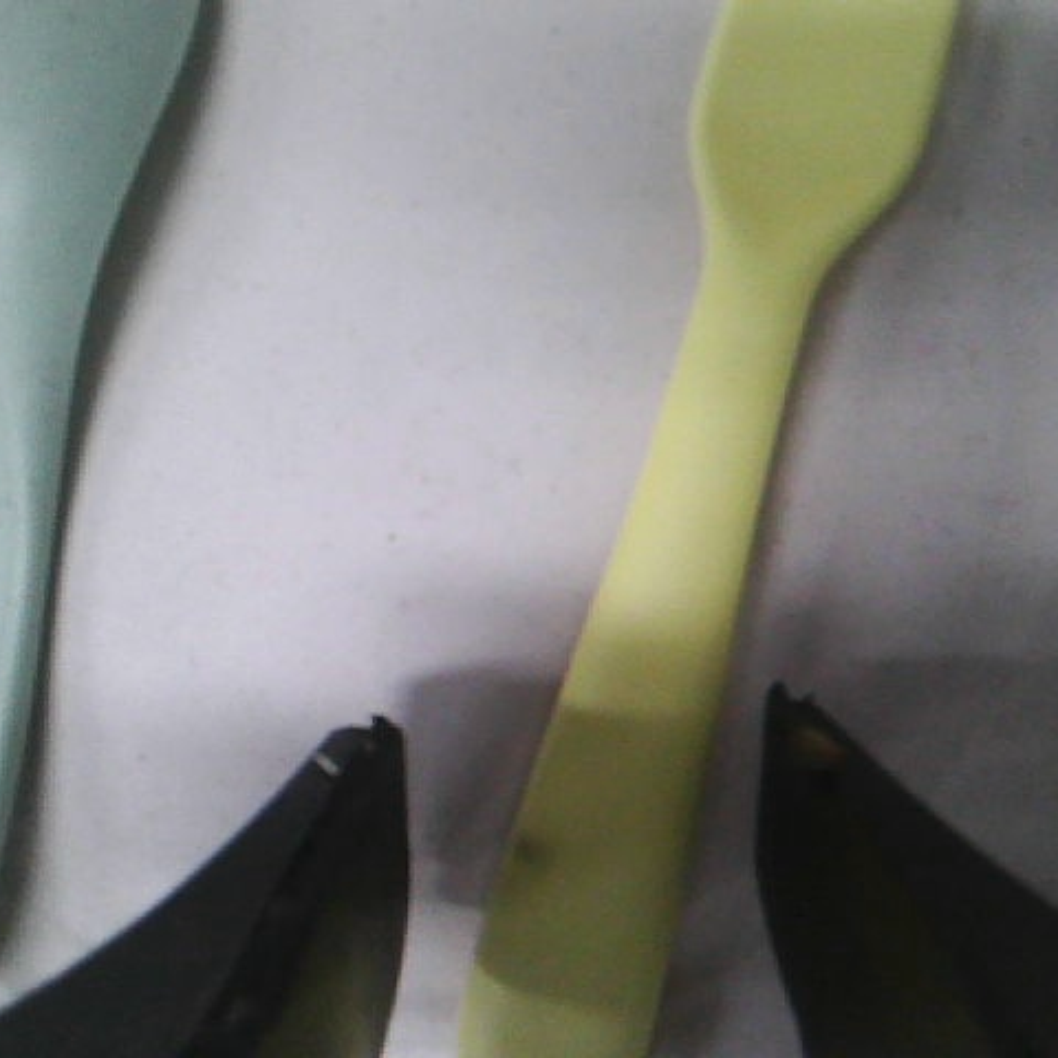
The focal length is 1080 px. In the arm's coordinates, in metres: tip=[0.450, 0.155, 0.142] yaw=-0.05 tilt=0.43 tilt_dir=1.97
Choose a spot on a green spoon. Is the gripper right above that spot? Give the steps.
Green spoon: pixel (27, 104)
Going straight down, the gripper lands at: (589, 795)
Gap right in the picture: about -0.058 m
Gap up in the picture: about 0.076 m
Picture right, in the arm's axes = (cos(yaw), sin(yaw)) = (cos(-0.05), sin(-0.05)) = (0.999, -0.050)
Picture up, in the arm's axes = (-sin(yaw), cos(yaw)) = (0.050, 0.999)
Move = gap right * picture right + gap up * picture up = -0.058 * (0.999, -0.050) + 0.076 * (0.050, 0.999) = (-0.054, 0.079) m
Target = tip + move = (0.450, 0.155) + (-0.054, 0.079) = (0.396, 0.234) m
Distance to move = sqrt((-0.054)^2 + 0.079^2) = 0.096 m
Lined up (within 0.02 m)? 0.096 >= 0.02, so no
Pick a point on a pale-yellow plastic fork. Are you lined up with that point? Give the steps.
Pale-yellow plastic fork: pixel (816, 98)
Going straight down, the gripper lands at: (589, 795)
Gap right in the picture: about 0.025 m
Gap up in the picture: about 0.074 m
Picture right, in the arm's axes = (cos(yaw), sin(yaw)) = (cos(-0.05), sin(-0.05)) = (0.999, -0.050)
Picture up, in the arm's axes = (-sin(yaw), cos(yaw)) = (0.050, 0.999)
Move = gap right * picture right + gap up * picture up = 0.025 * (0.999, -0.050) + 0.074 * (0.050, 0.999) = (0.029, 0.073) m
Target = tip + move = (0.450, 0.155) + (0.029, 0.073) = (0.479, 0.228) m
Distance to move = sqrt(0.029^2 + 0.073^2) = 0.079 m
Lined up (within 0.02 m)? 0.079 >= 0.02, so no
